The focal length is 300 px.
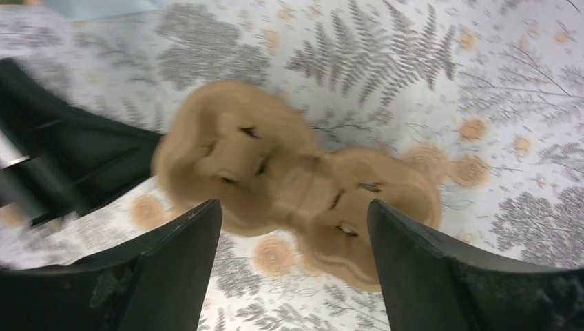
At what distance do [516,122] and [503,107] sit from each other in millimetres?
18

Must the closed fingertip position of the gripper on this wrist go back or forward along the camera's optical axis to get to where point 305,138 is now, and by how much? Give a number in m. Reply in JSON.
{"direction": "forward", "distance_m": 0.086}

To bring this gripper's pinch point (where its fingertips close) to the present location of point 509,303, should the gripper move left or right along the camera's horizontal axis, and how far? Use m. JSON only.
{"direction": "right", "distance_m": 0.039}

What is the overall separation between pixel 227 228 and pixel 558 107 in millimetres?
304

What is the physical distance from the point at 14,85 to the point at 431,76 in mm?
308

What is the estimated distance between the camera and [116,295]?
6.5cm

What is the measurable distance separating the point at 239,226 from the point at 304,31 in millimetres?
197

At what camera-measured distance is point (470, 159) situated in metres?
0.28

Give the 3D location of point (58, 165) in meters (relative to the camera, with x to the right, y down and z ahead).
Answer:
(-0.148, -0.002, 0.185)

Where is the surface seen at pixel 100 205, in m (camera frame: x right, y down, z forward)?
(-0.135, 0.025, 0.204)

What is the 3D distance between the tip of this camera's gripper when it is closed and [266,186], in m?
0.10

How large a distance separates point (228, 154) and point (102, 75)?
0.20m

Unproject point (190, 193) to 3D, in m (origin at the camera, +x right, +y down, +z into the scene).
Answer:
(-0.076, 0.018, 0.216)

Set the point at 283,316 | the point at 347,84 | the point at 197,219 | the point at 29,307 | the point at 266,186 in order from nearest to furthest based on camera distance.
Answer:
1. the point at 29,307
2. the point at 197,219
3. the point at 266,186
4. the point at 347,84
5. the point at 283,316

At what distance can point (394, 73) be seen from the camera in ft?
0.92

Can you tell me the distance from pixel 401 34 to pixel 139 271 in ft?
0.95

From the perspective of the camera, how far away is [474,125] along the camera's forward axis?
0.896 ft

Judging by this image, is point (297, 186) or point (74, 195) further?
point (297, 186)

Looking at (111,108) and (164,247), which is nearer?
(164,247)

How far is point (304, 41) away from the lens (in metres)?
0.29

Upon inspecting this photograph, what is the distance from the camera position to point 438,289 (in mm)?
77

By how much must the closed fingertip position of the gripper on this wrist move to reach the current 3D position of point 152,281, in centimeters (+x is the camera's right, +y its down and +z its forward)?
(-3.8, 1.3, -6.8)

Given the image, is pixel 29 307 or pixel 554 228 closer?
pixel 29 307

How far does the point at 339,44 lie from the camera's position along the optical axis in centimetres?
28.7

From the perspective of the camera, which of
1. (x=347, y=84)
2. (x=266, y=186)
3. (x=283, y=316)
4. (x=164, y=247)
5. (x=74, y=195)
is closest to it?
(x=164, y=247)

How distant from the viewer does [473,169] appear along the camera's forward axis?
0.28 meters

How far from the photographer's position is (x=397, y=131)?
28.3 cm
